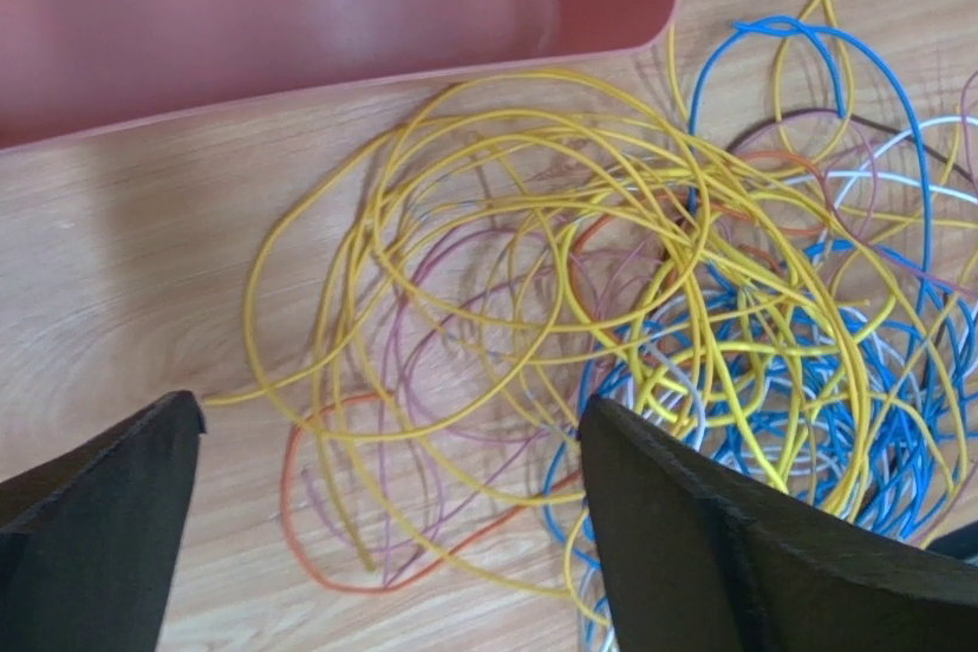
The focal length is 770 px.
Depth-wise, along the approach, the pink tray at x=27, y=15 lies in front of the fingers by 10.5 cm.
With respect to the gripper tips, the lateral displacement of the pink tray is 9.4 cm left.
